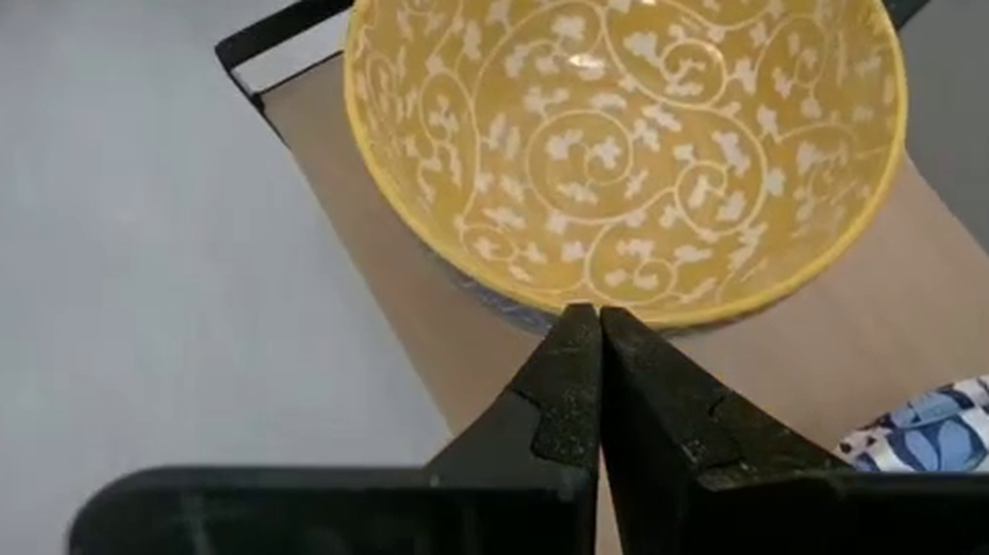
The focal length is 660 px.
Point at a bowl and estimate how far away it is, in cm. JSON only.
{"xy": [625, 72], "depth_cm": 20.1}
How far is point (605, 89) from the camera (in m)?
0.20
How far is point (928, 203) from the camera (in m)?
0.26
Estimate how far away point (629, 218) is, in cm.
19.0
